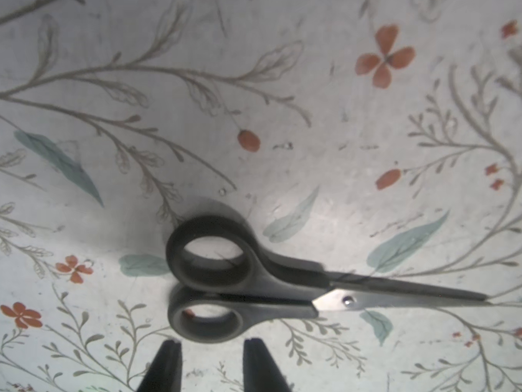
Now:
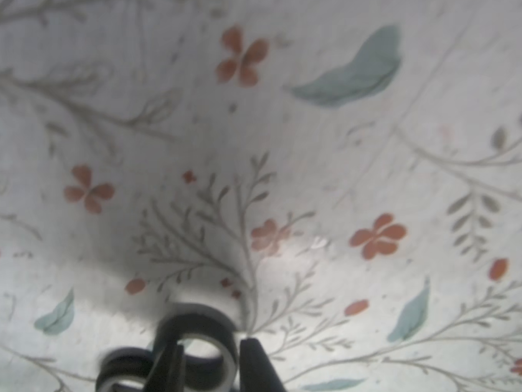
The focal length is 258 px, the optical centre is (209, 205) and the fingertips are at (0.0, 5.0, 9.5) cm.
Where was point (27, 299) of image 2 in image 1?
[267, 200]
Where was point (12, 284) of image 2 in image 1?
[259, 184]
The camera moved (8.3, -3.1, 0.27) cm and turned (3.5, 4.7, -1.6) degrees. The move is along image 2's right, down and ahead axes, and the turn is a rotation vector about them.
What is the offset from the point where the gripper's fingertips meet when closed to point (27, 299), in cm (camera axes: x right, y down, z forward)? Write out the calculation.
In image 1: (267, 200)
Lens distortion: small
Corrected for the turn = (267, 200) rotated by (-3.5, -4.7, 1.6) degrees = (245, 217)
Disparity in x = 245 − 27 = 218 px
Pixels from centre = 245 − 209 = 36 px
Depth = (focal length × move right − pixels from centre × move ahead) ÷ disparity = (258 × 8.3 − 36 × 0.27) ÷ 218 = (2141.4 − 9.72) ÷ 218 = 2131.68 ÷ 218 = 9.8 cm
Right of the camera ≈ -6.9 cm
Down from the camera ≈ 3.3 cm
From the fingertips = (right, down, depth) − fingertips = (-6.9, 3.3, 9.8) − (0.0, 5.0, 9.5) = (-6.9, -1.7, 0.3) cm
Would the fingertips close on that exact spot? no
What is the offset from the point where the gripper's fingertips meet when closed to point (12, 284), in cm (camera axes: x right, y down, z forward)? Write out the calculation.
In image 1: (259, 184)
Lens distortion: small
Corrected for the turn = (259, 184) rotated by (-3.5, -4.7, 1.6) degrees = (238, 201)
Disparity in x = 238 − 12 = 226 px
Pixels from centre = 238 − 209 = 29 px
Depth = (focal length × move right − pixels from centre × move ahead) ÷ disparity = (258 × 8.3 − 29 × 0.27) ÷ 226 = (2141.4 − 7.83) ÷ 226 = 2133.57 ÷ 226 = 9.4 cm
Right of the camera ≈ -7.2 cm
Down from the camera ≈ 2.7 cm
From the fingertips = (right, down, depth) − fingertips = (-7.2, 2.7, 9.4) − (0.0, 5.0, 9.5) = (-7.2, -2.3, -0.1) cm
Would the fingertips close on that exact spot? no
